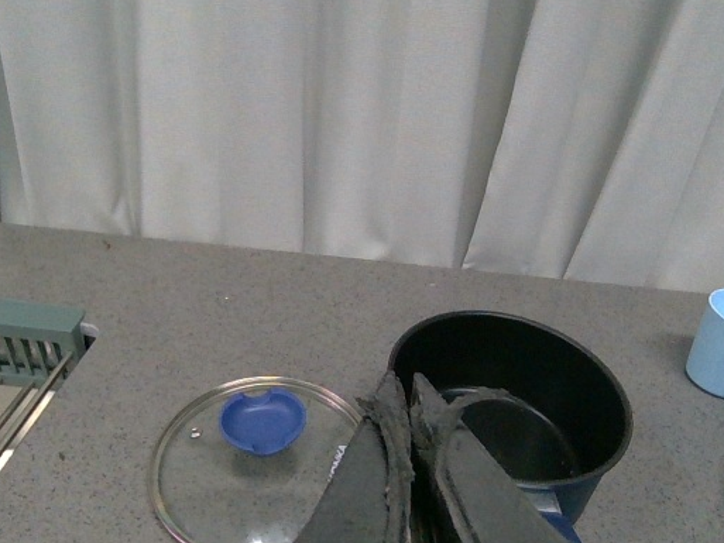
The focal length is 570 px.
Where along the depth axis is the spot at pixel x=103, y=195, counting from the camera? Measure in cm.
Around 69 centimetres.

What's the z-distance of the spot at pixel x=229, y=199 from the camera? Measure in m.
Around 0.67 metres.

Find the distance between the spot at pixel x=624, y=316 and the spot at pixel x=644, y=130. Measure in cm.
Around 21 centimetres.

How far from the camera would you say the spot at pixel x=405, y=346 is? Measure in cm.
Around 44 centimetres.

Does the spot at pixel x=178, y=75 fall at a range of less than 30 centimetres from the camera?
No.

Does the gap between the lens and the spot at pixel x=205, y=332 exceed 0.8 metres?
No.

